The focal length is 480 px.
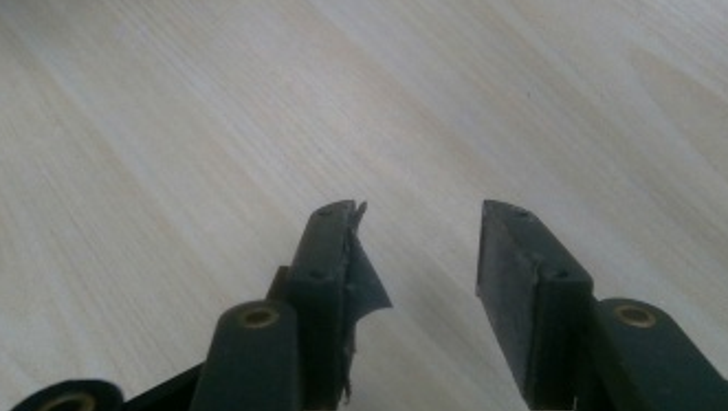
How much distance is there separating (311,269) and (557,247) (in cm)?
4.2

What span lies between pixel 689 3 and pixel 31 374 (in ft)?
0.769

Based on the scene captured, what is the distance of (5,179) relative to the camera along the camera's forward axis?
148mm

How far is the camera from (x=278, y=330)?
67 mm

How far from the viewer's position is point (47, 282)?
13.9 centimetres

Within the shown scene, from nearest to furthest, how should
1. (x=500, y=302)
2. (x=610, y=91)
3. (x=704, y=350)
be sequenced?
(x=500, y=302), (x=704, y=350), (x=610, y=91)

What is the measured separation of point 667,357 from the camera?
0.197 ft

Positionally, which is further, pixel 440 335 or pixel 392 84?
pixel 392 84

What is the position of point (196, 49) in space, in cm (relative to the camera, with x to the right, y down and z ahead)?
(-5.5, -5.1, 15.9)

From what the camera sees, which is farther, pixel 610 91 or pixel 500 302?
pixel 610 91

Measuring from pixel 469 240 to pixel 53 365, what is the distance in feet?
0.399

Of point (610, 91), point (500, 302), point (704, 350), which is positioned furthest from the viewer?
point (610, 91)

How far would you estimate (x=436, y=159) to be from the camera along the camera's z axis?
14.6 cm

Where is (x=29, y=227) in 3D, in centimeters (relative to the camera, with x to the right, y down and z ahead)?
(-9.9, 0.7, 14.4)

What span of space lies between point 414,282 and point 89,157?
0.351ft

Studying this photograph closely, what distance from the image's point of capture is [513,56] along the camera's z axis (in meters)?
0.155

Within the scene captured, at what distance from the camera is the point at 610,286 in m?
0.135

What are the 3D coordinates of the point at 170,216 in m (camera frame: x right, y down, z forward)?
(-0.057, 0.003, 0.144)

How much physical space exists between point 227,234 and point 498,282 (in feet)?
0.273

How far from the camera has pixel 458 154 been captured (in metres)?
0.147

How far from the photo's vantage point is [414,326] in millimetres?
134

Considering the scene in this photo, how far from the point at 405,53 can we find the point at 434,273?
0.072m

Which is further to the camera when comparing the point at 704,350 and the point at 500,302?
the point at 704,350
